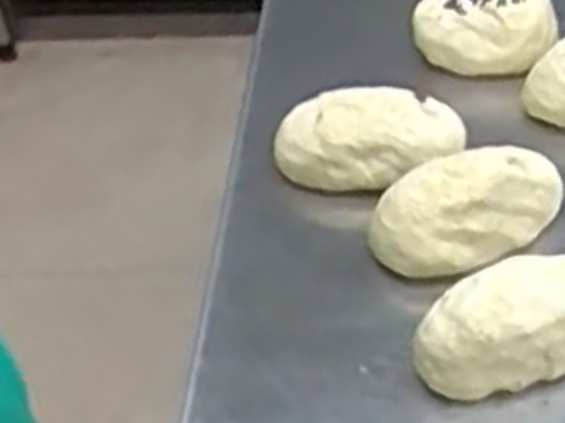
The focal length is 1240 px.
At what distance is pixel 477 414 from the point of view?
58.3 cm

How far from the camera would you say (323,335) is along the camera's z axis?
2.027 ft

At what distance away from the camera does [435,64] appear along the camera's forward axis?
2.567ft

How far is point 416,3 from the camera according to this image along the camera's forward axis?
0.774m

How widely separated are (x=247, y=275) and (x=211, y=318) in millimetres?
31

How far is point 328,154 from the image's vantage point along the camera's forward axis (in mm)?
695

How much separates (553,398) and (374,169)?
0.579ft

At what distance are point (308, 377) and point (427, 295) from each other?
8.6 cm

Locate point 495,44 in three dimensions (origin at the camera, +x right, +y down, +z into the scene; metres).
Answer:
(0.132, -0.104, 0.756)

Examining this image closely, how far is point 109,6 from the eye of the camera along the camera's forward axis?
2433mm

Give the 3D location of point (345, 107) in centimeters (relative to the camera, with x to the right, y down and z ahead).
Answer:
(3.6, -5.9, 70.2)

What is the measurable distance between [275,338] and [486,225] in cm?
12.4

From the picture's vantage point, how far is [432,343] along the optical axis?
0.575 meters

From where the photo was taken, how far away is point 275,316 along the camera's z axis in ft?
2.078

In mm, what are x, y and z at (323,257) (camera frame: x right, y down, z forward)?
(22, 25, 668)

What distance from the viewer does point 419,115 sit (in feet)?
2.266

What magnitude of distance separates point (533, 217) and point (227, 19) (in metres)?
1.836

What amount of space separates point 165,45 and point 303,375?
72.82 inches
